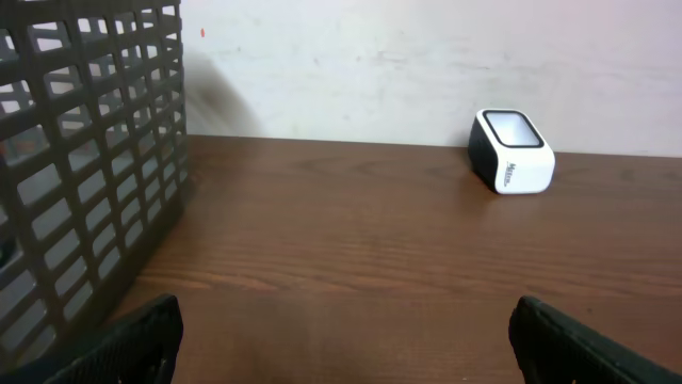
Prompt: The grey basket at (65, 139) is how far from the camera?
Response: About 205 mm

Prompt: State whether the grey basket appears left or right of the gripper.
Response: Left

Prompt: Which vertical adjustment, up or down in the camera picture, aims the jaws straight at the grey basket?
Response: Up

